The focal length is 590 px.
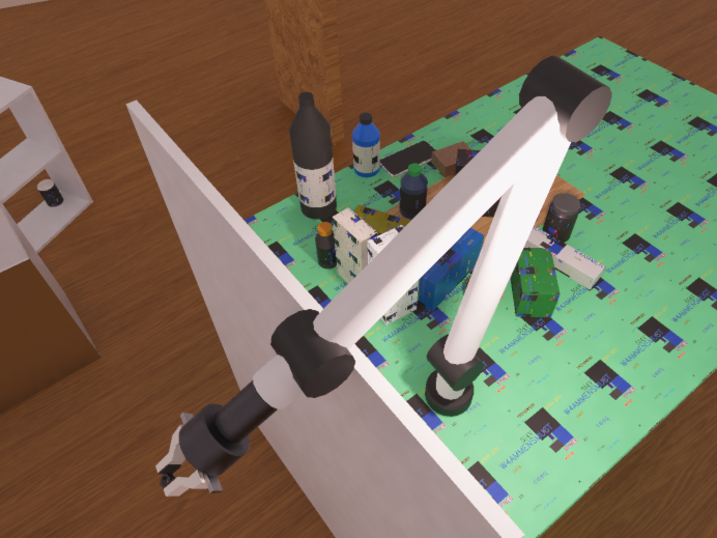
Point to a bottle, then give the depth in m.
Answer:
(313, 160), 1.271 m

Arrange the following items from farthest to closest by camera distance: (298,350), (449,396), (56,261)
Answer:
(56,261) → (449,396) → (298,350)

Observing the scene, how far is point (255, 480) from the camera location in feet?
6.265

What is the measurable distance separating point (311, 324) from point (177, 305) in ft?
6.076

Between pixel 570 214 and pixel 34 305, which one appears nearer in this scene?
pixel 570 214

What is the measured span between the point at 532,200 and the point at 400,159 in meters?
0.827

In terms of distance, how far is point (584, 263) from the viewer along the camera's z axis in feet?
4.102

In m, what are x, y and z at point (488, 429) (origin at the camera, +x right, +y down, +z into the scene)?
(0.237, 0.293, 1.060)

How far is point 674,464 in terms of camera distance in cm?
189.4

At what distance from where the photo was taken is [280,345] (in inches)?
25.65

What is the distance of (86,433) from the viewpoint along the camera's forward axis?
2.033m

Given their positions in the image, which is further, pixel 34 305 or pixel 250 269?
pixel 34 305

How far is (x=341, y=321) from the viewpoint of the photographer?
25.15 inches

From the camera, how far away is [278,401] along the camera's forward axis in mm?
655

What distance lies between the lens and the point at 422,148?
1553mm

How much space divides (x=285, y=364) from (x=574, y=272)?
0.822 meters

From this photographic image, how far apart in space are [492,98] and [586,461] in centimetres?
107.2

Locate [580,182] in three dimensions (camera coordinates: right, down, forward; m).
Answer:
(0.557, -0.215, 1.465)

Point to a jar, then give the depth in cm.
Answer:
(562, 216), 127.2 cm

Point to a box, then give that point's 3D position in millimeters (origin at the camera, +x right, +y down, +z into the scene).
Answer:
(567, 258), at (451, -22, 1261)
